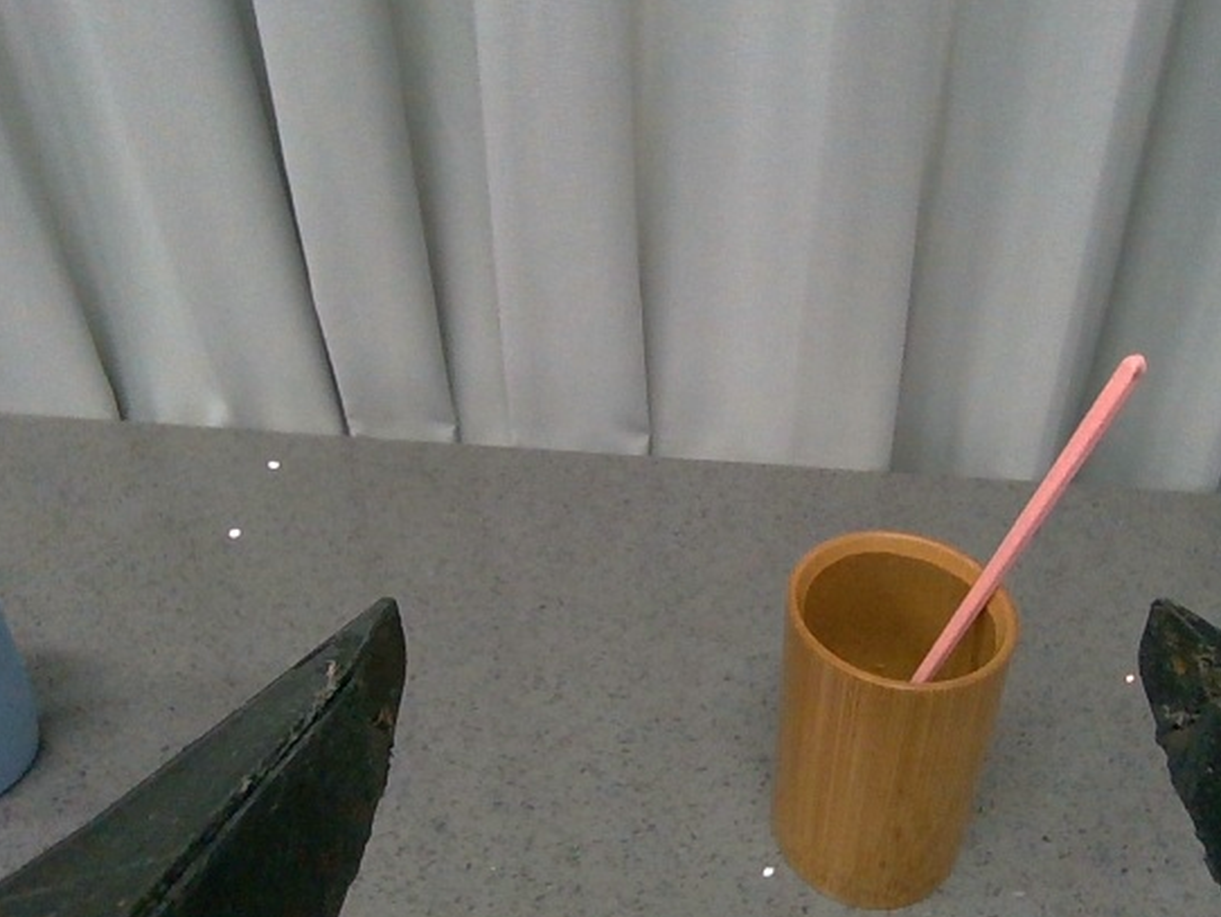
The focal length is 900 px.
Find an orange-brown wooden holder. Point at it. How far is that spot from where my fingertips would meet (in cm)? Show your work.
Where the fingertips would meet: pixel (751, 622), depth ~ 10.0 cm
Orange-brown wooden holder: pixel (888, 717), depth ~ 30.2 cm
Forward = object depth - fingertip depth = 30.2 - 10.0 = 20.2 cm
Right of the fingertips ~ 6.2 cm
Down from the fingertips ~ 7.8 cm
Straight-line distance = sqrt(forward**2 + right**2 + down**2) = sqrt(20.2**2 + 6.2**2 + 7.8**2) = 22.5 cm
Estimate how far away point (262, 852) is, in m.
0.072
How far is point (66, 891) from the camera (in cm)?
6.0
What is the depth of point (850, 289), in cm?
55.9
